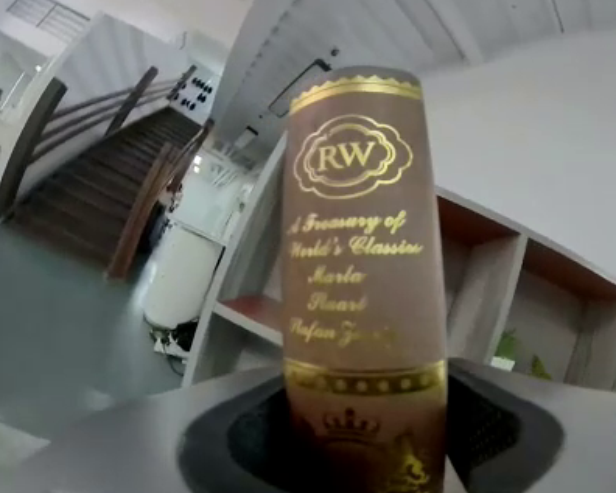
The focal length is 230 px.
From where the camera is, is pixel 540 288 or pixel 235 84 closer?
pixel 540 288

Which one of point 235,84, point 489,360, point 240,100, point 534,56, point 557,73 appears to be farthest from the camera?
point 240,100

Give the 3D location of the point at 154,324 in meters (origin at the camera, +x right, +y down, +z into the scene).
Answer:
(-1.081, 0.525, 1.534)

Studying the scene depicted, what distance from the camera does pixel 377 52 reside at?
5.104 feet

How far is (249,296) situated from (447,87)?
170.4cm

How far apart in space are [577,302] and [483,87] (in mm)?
1320

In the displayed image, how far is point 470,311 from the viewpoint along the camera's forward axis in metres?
0.259

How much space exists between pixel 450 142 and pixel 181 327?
2.077 metres

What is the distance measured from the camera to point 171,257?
5.187 ft

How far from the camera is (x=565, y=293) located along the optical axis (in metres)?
0.273

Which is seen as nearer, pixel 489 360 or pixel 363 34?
pixel 489 360

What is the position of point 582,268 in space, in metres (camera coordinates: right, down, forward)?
(0.363, 0.031, 0.180)

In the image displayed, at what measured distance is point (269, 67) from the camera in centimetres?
234.9

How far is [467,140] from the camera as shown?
0.932 metres

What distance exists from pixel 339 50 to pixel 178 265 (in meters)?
2.165

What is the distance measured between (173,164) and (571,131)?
2874 millimetres

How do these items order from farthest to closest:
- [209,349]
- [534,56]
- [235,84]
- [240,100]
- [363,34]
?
[240,100], [235,84], [363,34], [534,56], [209,349]

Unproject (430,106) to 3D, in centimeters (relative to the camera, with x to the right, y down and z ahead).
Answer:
(75.8, -94.1, 126.0)

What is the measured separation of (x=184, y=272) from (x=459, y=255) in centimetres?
174.1

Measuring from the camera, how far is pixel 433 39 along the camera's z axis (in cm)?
118.8

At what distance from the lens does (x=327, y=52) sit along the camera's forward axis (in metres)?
1.799

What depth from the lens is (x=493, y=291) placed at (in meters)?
0.221

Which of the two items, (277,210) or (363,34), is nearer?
(277,210)
